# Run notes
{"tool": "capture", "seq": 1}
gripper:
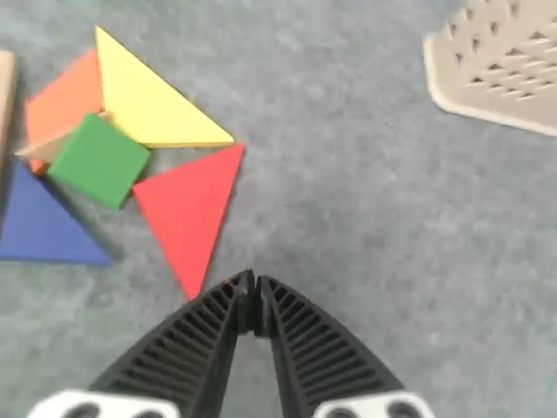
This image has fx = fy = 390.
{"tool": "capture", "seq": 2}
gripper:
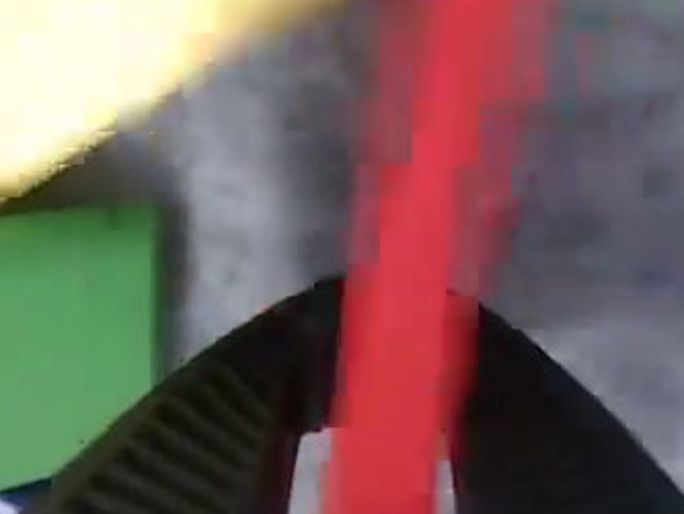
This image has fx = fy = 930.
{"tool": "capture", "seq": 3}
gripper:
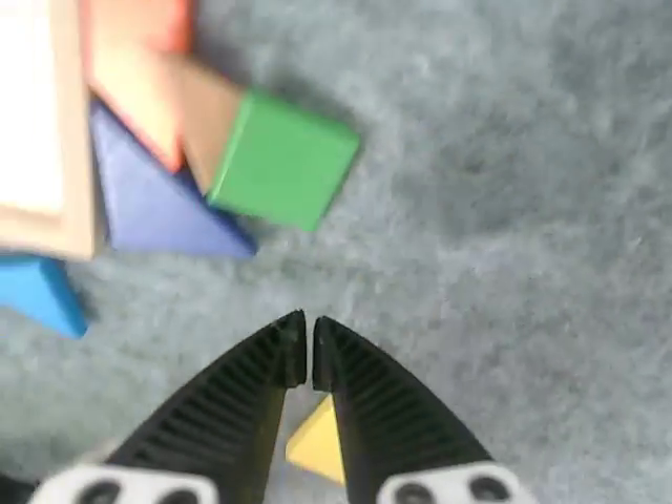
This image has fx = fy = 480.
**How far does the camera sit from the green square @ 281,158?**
14 centimetres

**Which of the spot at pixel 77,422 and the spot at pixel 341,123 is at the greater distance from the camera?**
The spot at pixel 77,422

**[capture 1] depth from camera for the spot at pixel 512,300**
27 centimetres

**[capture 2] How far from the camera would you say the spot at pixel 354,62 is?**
10 centimetres

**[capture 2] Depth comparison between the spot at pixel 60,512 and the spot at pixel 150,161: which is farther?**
The spot at pixel 150,161

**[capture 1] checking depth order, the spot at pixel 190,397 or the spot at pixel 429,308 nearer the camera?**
The spot at pixel 190,397

